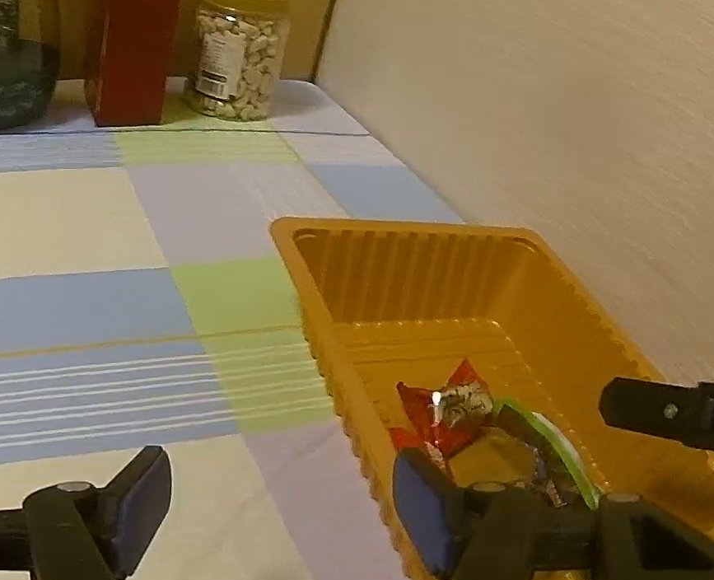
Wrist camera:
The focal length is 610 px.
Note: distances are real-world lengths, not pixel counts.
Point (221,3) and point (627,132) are 15.4 in apart.
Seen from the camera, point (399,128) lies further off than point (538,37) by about 6.8 in.
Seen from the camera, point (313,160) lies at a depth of 23.2 in.
